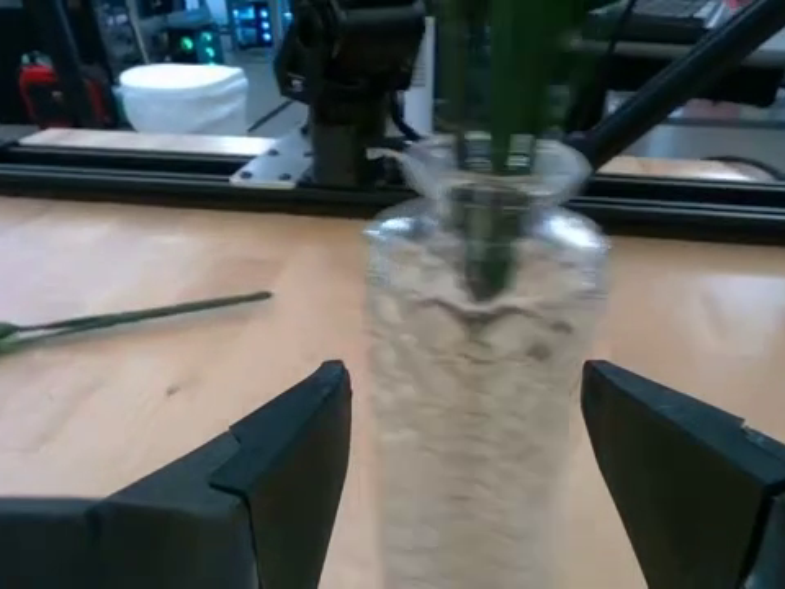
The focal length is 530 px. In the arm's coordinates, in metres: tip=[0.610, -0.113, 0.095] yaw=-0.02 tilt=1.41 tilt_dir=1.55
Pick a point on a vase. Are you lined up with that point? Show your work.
Vase: pixel (488, 385)
Spot straight below the gripper: (465, 391)
Offset right in the picture ≈ 0.004 m
Offset up in the picture ≈ -0.001 m
Picture right, in the arm's axes = (cos(yaw), sin(yaw)) = (cos(-0.02), sin(-0.02)) = (1.000, -0.020)
Picture up, in the arm's axes = (-sin(yaw), cos(yaw)) = (0.020, 1.000)
Move = offset right · picture right + offset up · picture up = 0.004 · (1.000, -0.020) + (-0.001) · (0.020, 1.000) = (0.004, -0.001) m
New position = tip + move = (0.610, -0.113) + (0.004, -0.001) = (0.614, -0.114) m
Length of the move = √(0.004² + (-0.001)²) = 0.004 m
Lined up (within 0.02 m)? 0.004 < 0.02, so yes
